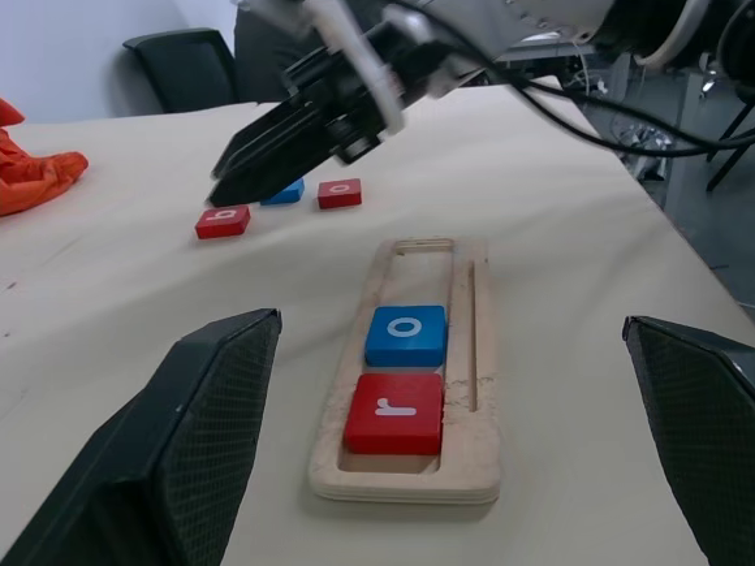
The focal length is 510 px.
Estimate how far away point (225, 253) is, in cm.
30.7
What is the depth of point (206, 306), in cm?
25.6
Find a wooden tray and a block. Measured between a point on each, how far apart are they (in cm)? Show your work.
Wooden tray: pixel (458, 476), depth: about 15.2 cm
Block: pixel (395, 418), depth: about 16.6 cm
Offset in the image plane: about 2.4 cm
Depth offset = 16.6 - 15.2 = 1.4 cm
Distance = sqrt(offset in the image plane^2 + depth offset^2) = sqrt(2.4^2 + 1.4^2) = 2.8 cm
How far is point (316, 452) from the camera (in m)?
0.17
